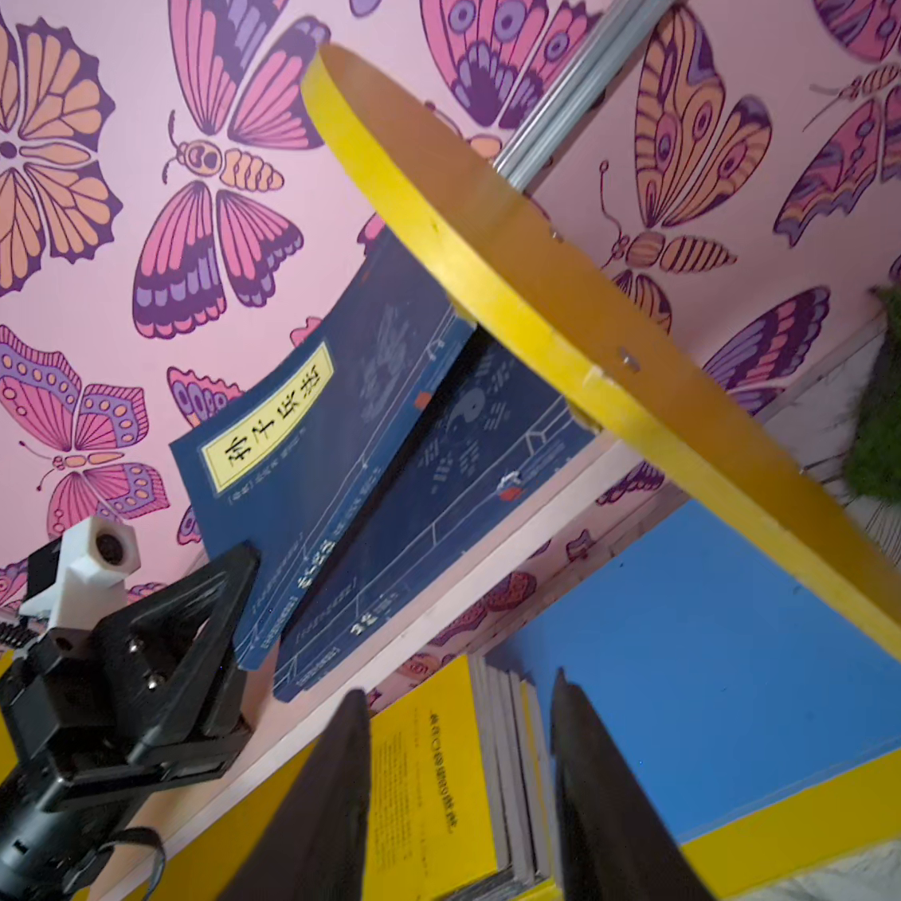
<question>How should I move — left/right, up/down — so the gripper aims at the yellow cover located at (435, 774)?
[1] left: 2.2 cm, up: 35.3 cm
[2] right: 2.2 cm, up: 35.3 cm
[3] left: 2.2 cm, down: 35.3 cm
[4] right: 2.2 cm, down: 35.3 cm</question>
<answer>[3] left: 2.2 cm, down: 35.3 cm</answer>
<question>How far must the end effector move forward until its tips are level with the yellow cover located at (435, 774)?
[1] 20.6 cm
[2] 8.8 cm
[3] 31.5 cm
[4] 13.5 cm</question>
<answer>[1] 20.6 cm</answer>
